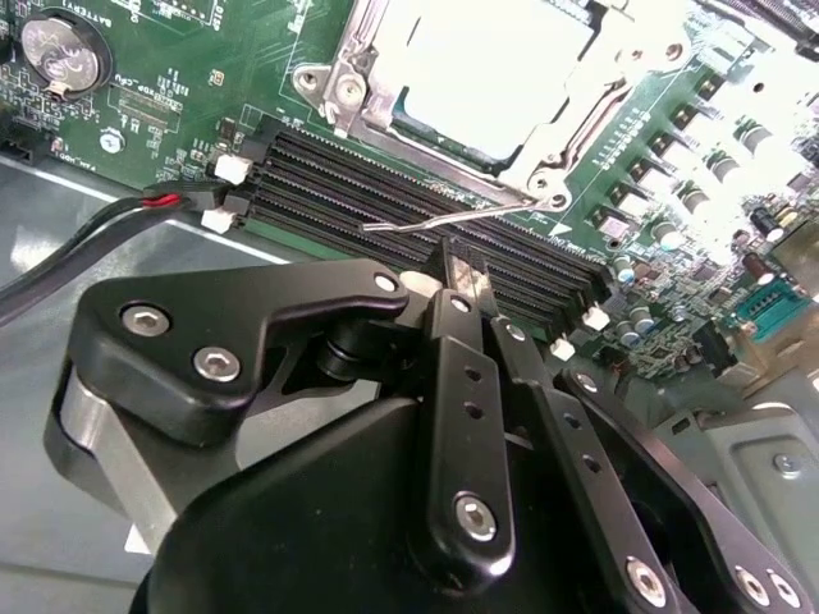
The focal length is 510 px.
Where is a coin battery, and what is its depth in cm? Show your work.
Position in the image: (58, 53)
Opposite edges: (29, 70), (99, 33)
Span in the image = sqrt((99 - 29)^2 + (70 - 33)^2) = 79 px
Physical span ≈ 2.4 cm
Distance from the camera = focal length * physical span / span in the image = 510 * 2.4 / 79 = 15.5 cm
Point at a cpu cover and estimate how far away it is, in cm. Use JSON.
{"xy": [480, 77], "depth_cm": 14.6}
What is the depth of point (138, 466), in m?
0.066
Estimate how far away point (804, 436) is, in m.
0.184
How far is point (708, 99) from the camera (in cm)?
15.3
